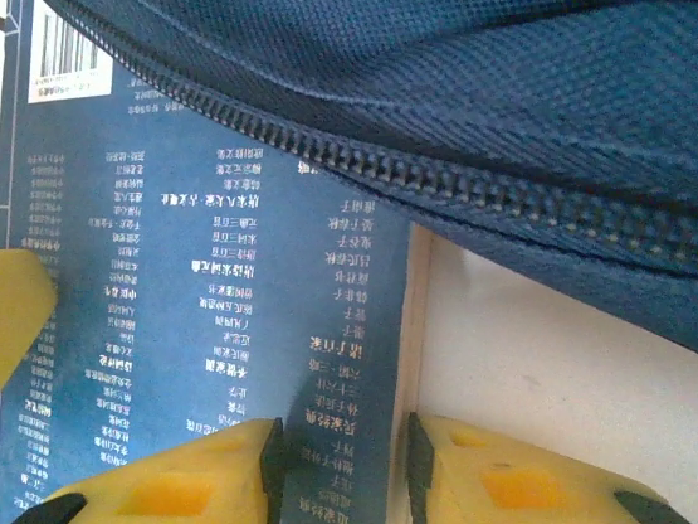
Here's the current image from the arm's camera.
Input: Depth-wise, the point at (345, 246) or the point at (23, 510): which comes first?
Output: the point at (345, 246)
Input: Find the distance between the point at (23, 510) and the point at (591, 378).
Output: approx. 14.2 centimetres
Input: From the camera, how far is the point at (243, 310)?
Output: approx. 10.0 centimetres
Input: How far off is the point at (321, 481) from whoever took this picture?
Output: approx. 9.4 centimetres
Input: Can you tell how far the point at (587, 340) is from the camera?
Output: approx. 8.2 centimetres
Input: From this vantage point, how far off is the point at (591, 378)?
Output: approx. 8.1 centimetres
